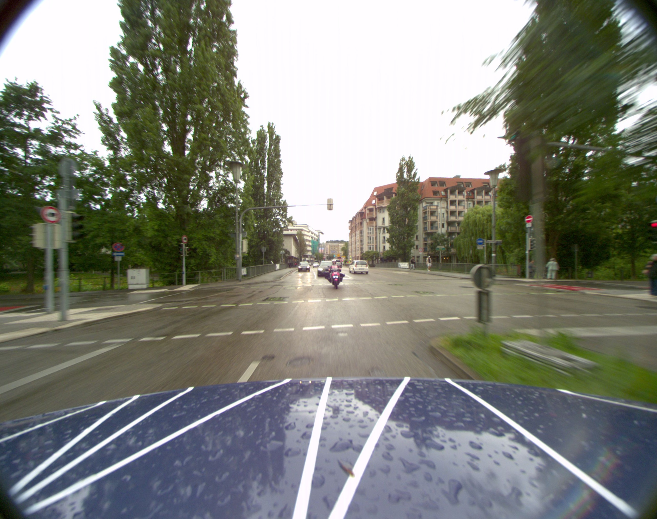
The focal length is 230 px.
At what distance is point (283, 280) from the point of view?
1945cm

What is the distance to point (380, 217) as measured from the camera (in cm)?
6807

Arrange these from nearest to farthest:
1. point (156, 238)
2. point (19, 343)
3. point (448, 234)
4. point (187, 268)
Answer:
1. point (19, 343)
2. point (156, 238)
3. point (187, 268)
4. point (448, 234)

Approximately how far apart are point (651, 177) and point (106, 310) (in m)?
13.8

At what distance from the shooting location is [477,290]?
12.6ft

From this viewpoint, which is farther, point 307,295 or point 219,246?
point 219,246

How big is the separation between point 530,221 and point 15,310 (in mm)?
31149

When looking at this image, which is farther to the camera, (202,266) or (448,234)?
(448,234)

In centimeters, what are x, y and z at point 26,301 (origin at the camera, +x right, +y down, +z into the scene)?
(-1791, 231, 1364)

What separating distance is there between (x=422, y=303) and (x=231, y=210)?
16.3 m

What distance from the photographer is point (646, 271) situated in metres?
9.47

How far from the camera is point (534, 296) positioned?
36.1 ft

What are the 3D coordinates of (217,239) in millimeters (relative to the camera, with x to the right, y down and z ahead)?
(-8606, -1754, 17741)

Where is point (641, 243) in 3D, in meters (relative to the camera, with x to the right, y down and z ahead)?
(30.21, -1.76, 22.38)

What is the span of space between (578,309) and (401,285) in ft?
26.6

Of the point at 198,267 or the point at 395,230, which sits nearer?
the point at 198,267

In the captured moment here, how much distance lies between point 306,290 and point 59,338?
9.60 meters

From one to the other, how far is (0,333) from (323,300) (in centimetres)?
927

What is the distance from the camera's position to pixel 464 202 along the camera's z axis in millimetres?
61462

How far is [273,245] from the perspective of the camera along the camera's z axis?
49.7 m

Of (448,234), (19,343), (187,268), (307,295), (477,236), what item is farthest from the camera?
(448,234)

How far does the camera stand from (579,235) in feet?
66.2

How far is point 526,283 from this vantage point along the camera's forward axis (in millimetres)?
16027
